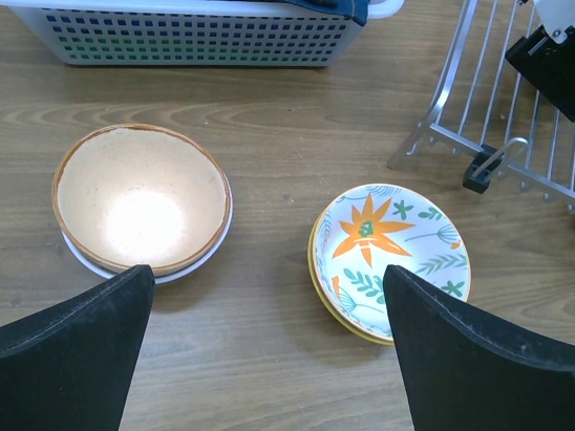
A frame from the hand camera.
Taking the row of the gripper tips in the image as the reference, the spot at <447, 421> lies below it.
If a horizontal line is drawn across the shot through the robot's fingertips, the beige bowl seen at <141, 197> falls above it.
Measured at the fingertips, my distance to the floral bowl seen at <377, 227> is 21.4 centimetres.
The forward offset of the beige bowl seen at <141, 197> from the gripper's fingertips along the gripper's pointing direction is 13.9 centimetres.
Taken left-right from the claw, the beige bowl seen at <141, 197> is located 10.5 centimetres left.
